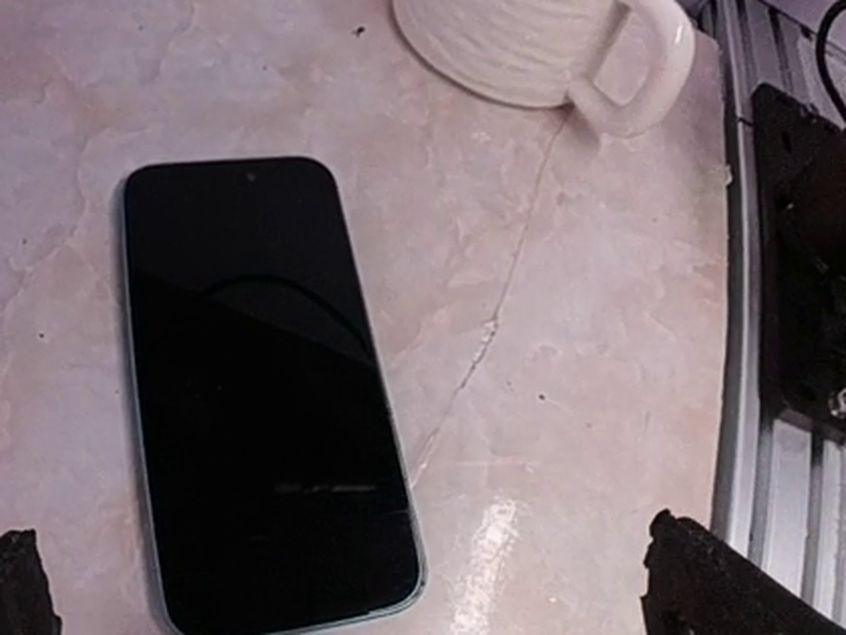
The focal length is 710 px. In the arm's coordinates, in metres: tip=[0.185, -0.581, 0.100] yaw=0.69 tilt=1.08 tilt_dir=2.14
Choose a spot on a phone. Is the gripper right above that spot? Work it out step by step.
Phone: pixel (278, 491)
Where the gripper would land: (275, 610)
Gap right in the picture ≈ 0.000 m
Gap up in the picture ≈ 0.033 m
Picture right, in the arm's axes = (cos(yaw), sin(yaw)) = (cos(0.69), sin(0.69)) = (0.771, 0.637)
Picture up, in the arm's axes = (-sin(yaw), cos(yaw)) = (-0.637, 0.771)
Move = gap right × picture right + gap up × picture up = 0.000 × (0.771, 0.637) + 0.033 × (-0.637, 0.771) = (-0.021, 0.025) m
Goal = tip + move = (0.185, -0.581) + (-0.021, 0.025) = (0.164, -0.556) m
Length of the move = √((-0.021)² + 0.025²) = 0.033 m
Lined up (within 0.02 m)? 0.033 ≥ 0.02, so no
